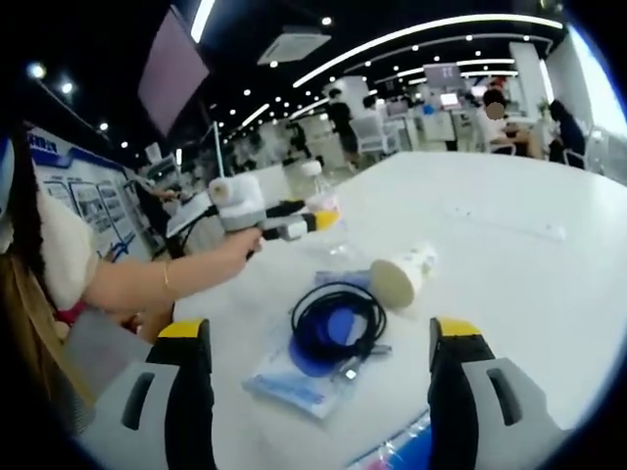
the surface at (414, 395) or the surface at (398, 273) farther away - The surface at (398, 273).
the surface at (439, 71) or the surface at (407, 117) farther away - The surface at (407, 117).
the surface at (405, 132) or the surface at (172, 104) farther away - The surface at (405, 132).
the surface at (172, 104) / the surface at (414, 395) distance - 1.0 metres.
